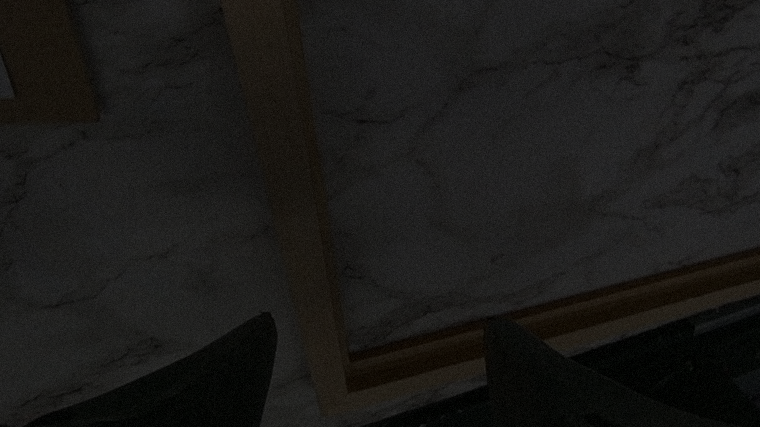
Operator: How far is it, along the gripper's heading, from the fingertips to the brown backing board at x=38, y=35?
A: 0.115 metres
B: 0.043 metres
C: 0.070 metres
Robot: B
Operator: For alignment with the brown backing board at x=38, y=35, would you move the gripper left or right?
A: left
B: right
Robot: A
